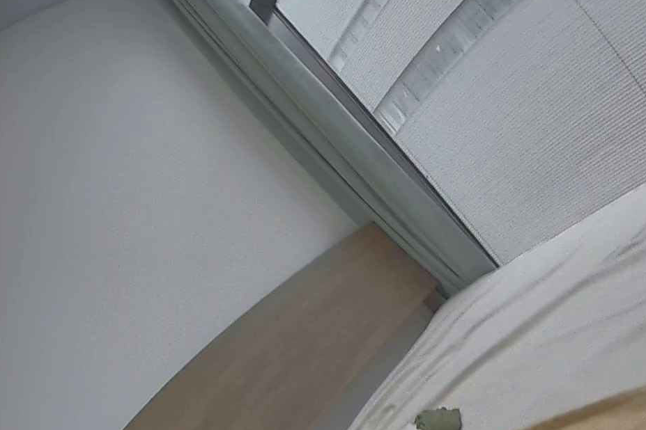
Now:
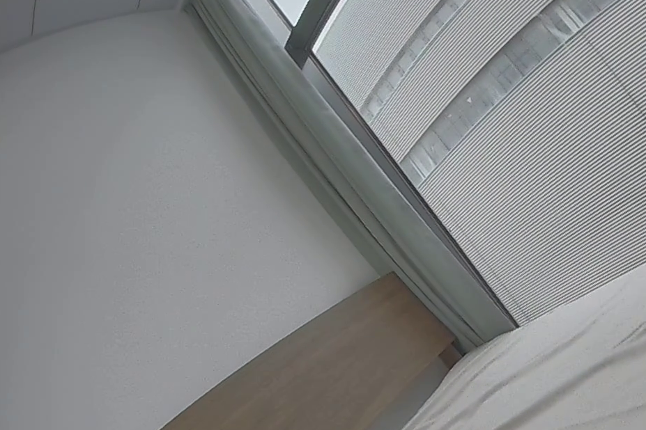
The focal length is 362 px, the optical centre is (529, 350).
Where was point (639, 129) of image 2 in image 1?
[612, 68]
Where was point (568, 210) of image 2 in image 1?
[544, 150]
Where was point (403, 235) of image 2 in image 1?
[382, 184]
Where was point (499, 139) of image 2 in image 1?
[473, 83]
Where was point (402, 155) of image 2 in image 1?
[374, 105]
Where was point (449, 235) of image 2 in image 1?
[427, 182]
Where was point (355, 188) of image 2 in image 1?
[330, 140]
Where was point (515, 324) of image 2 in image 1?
[496, 265]
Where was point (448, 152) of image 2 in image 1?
[419, 101]
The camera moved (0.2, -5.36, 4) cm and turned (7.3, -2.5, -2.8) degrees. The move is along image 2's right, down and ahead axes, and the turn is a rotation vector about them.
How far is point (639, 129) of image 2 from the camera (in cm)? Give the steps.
Same point in image 1: (612, 68)
Lens distortion: too large to triangulate
Depth ≈ 92.9 cm
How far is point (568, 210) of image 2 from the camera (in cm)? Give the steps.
Same point in image 1: (544, 150)
Lens distortion: too large to triangulate
Depth ≈ 113.7 cm
